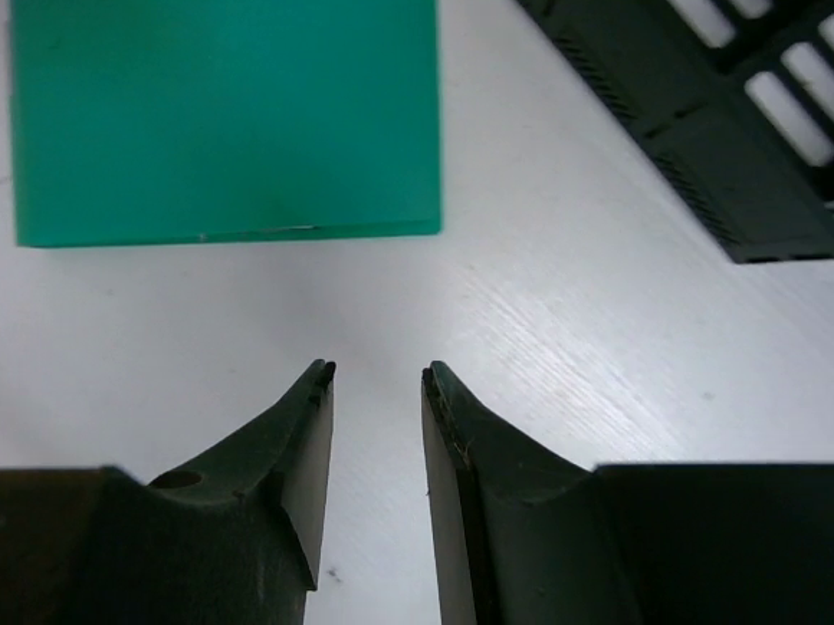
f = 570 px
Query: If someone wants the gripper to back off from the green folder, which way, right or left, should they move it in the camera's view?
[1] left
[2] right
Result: [2] right
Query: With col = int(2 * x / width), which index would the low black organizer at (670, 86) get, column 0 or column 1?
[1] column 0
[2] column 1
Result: [2] column 1
